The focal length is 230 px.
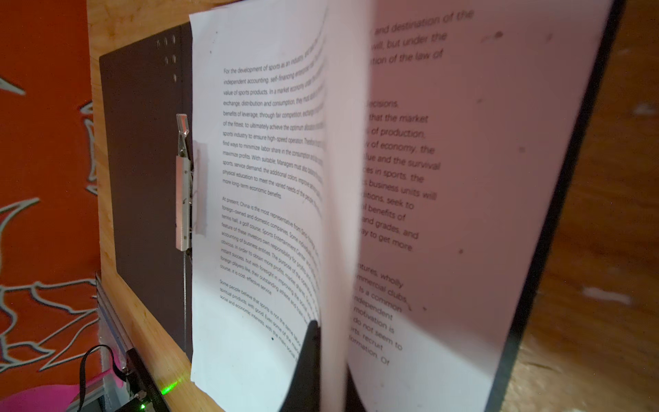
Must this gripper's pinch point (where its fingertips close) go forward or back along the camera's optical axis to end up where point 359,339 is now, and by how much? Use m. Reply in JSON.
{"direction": "forward", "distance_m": 0.029}

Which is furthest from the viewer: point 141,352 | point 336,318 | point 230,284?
point 141,352

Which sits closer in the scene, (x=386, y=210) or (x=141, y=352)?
(x=386, y=210)

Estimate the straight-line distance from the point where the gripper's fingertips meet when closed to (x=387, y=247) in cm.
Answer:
4.5

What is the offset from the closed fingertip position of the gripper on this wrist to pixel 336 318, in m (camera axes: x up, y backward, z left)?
(-0.013, -0.037, -0.009)

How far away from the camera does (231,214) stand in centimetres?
17.9

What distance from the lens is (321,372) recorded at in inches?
2.71

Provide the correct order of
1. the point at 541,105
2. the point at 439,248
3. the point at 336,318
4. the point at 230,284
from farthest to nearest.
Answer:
1. the point at 230,284
2. the point at 336,318
3. the point at 439,248
4. the point at 541,105

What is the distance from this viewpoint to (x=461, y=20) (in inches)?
3.30

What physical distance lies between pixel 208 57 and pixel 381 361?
21.9 centimetres

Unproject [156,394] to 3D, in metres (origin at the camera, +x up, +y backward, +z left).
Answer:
(-0.264, -0.333, 0.240)

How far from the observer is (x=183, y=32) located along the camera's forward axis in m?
0.194

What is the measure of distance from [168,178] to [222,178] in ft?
0.324

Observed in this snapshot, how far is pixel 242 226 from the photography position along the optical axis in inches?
6.81

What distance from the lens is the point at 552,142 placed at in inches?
2.94

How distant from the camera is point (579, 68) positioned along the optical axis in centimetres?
7.0

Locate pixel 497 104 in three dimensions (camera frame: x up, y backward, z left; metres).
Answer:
(0.031, -0.080, -0.061)

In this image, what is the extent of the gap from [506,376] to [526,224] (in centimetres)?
5.6

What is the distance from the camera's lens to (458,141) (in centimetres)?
8.8

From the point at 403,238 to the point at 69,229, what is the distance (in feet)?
2.066

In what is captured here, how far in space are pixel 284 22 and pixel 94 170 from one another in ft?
1.743

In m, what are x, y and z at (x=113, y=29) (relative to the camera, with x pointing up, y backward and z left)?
(0.200, -0.289, 0.263)

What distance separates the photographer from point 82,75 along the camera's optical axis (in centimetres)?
39.6

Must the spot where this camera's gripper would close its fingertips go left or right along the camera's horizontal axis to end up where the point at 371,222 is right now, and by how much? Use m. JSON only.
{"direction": "right", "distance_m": 0.025}

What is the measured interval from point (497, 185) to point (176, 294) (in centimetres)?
29.8

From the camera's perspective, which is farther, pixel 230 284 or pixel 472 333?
pixel 230 284

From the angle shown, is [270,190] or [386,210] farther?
[270,190]
